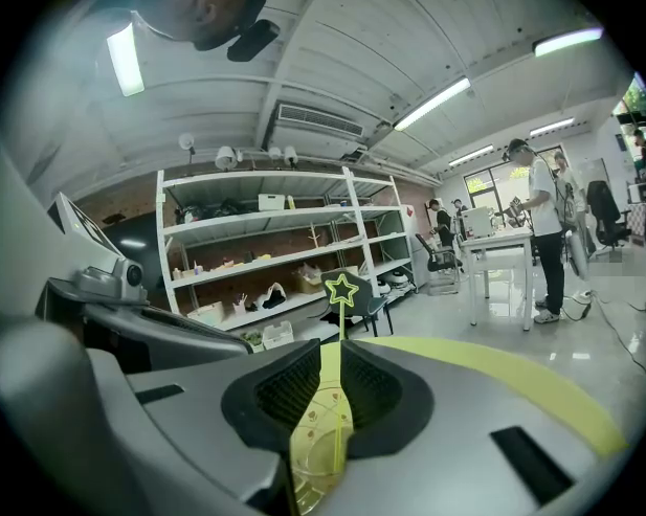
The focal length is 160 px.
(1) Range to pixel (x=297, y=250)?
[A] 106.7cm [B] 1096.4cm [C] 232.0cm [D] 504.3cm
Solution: [C] 232.0cm
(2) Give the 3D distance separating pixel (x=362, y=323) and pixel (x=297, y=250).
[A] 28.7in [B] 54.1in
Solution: [B] 54.1in
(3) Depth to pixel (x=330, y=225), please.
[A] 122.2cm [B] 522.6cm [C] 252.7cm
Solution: [C] 252.7cm
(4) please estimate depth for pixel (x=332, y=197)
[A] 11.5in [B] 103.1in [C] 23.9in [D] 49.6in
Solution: [B] 103.1in
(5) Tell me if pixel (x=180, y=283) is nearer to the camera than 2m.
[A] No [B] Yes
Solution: [B] Yes
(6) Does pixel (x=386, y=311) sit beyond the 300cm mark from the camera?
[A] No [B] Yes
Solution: [A] No
